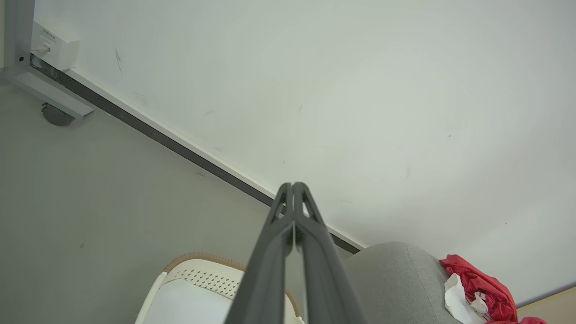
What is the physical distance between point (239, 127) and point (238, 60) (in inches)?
7.44

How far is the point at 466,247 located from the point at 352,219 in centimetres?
56.1

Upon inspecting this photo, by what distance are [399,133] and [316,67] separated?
1.046ft

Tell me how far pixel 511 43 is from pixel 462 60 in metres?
0.12

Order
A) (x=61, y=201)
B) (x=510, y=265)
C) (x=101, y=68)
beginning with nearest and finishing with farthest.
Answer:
(x=61, y=201) → (x=101, y=68) → (x=510, y=265)

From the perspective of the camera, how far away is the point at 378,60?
55.0 cm

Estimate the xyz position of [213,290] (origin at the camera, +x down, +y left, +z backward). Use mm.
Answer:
(262, 163, -478)

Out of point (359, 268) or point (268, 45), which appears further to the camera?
point (359, 268)

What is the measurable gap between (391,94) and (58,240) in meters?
0.83

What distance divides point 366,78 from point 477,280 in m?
0.57

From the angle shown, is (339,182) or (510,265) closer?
(339,182)

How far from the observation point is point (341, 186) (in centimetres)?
78.7

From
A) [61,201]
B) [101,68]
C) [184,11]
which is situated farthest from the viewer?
[101,68]

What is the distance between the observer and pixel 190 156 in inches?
28.85

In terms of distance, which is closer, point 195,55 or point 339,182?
point 195,55

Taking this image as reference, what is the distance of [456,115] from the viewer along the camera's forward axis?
62.0cm

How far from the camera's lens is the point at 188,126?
675 mm

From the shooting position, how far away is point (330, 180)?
0.78 metres

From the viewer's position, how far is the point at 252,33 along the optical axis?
52.5 cm

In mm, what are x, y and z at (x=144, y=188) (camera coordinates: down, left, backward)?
(45, 386, -582)

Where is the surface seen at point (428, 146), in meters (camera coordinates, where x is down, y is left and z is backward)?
(-0.080, -0.439, -0.679)

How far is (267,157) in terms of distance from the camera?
2.398ft

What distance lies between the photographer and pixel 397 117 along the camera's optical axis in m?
0.63
